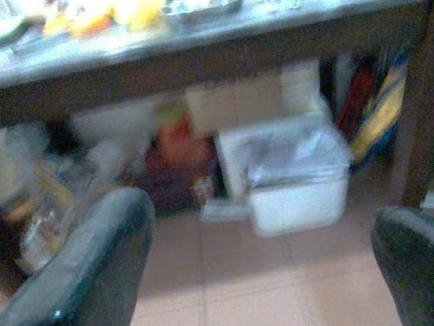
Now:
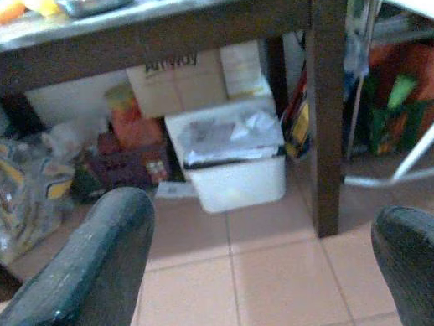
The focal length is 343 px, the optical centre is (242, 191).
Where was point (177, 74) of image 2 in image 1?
[235, 90]
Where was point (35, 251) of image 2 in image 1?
hidden
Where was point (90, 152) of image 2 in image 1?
[136, 170]
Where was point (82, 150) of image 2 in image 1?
[127, 168]
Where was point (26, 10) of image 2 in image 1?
[113, 23]
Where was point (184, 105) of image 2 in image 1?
[239, 122]
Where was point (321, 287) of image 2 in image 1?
hidden
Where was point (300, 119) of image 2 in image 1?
[361, 138]
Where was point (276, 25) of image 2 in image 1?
[390, 40]
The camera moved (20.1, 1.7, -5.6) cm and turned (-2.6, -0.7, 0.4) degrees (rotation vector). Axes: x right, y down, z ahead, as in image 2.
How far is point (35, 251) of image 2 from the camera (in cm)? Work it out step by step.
Same point in image 1: hidden, so can't triangulate
Depth ~ 122.5 cm
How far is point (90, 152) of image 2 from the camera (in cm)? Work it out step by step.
Same point in image 1: (136, 170)
Lens distortion: small
Without the rotation = (136, 170) rotated by (2.6, 0.7, -0.4) degrees = (140, 155)
Disparity in x = 140 - 90 = 50 px
Pixels from centre = 140 - 242 = -102 px
Depth = (focal length * move right - pixels from centre * move ahead) / disparity = (343 * 20.1 - (-102) * (-5.6)) / 50 = (6894.3 - 571.2) / 50 = 6323.1 / 50 = 126.5 cm
